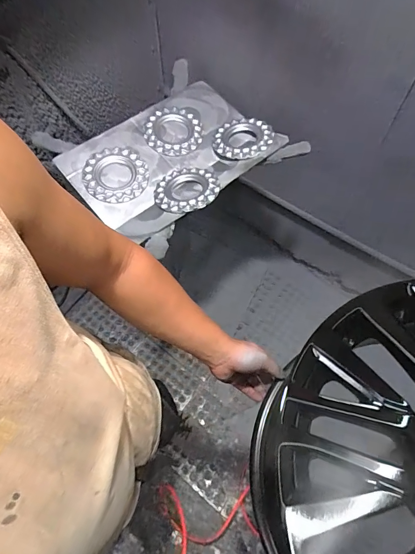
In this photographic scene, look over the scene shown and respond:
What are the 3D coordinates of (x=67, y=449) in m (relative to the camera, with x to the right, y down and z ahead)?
(-0.110, 0.135, 0.270)

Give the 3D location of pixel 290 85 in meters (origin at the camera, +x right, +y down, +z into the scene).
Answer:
(0.275, -0.629, 1.137)

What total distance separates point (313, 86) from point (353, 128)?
0.184 metres

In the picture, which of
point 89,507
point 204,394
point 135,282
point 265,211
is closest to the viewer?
point 89,507

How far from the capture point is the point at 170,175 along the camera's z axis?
3.009 ft

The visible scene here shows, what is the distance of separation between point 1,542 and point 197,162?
883 millimetres

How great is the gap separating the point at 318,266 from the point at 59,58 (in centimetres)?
123.8

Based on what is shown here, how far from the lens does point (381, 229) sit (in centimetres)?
123.8

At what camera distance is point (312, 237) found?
145.6 centimetres

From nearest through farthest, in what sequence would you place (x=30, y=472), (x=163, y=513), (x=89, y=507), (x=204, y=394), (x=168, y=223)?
(x=30, y=472), (x=89, y=507), (x=168, y=223), (x=163, y=513), (x=204, y=394)

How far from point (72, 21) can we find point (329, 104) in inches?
31.85

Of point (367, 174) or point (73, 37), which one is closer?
point (73, 37)

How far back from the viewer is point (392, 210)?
3.892ft

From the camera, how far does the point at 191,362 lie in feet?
4.618

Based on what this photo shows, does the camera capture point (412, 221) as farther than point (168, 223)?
Yes

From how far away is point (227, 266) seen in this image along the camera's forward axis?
1.628m

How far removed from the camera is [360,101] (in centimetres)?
102.2

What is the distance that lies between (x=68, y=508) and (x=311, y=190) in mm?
1258

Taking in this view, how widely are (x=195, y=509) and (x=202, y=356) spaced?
2.930 feet

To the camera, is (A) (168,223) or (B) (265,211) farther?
(B) (265,211)

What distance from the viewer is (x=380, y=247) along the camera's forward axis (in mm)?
1260

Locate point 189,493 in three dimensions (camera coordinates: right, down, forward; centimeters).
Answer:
(-6.2, 74.6, 118.8)

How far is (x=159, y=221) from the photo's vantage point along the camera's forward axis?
83.7 centimetres
